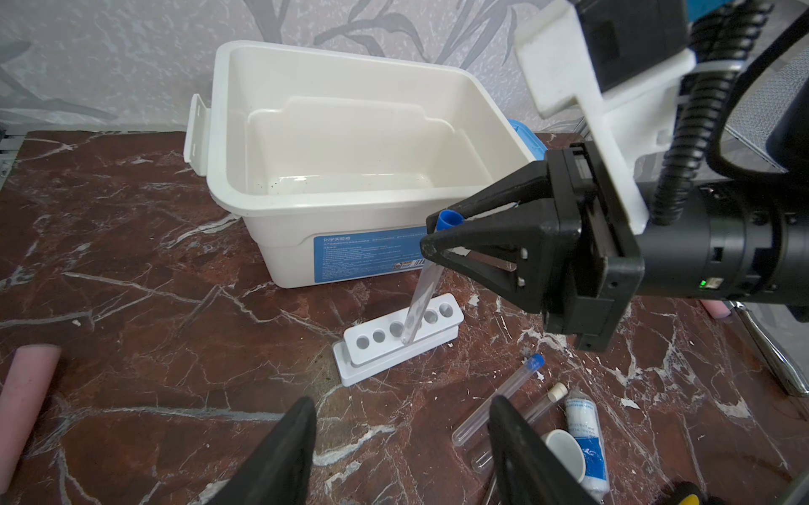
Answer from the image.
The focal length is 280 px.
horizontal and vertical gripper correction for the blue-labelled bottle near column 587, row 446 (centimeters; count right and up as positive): (+21, -24)
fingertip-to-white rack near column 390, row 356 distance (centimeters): 24
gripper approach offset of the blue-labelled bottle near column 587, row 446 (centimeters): 13
